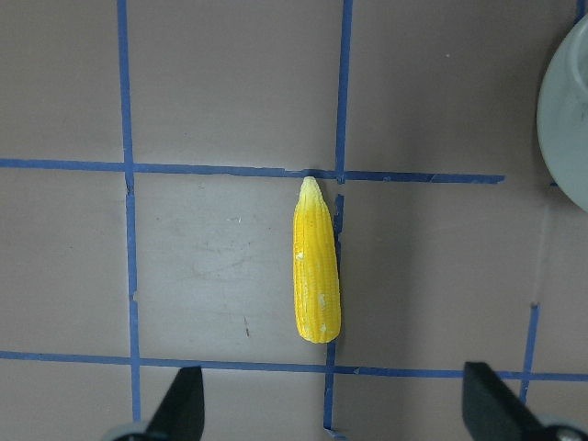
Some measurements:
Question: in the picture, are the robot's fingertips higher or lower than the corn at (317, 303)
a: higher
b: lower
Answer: b

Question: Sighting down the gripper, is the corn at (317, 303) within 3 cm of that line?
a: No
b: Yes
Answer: a

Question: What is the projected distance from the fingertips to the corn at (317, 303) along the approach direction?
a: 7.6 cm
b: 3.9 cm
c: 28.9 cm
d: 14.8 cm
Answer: c

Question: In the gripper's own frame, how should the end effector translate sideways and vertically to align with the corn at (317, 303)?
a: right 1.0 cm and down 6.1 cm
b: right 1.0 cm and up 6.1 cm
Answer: a

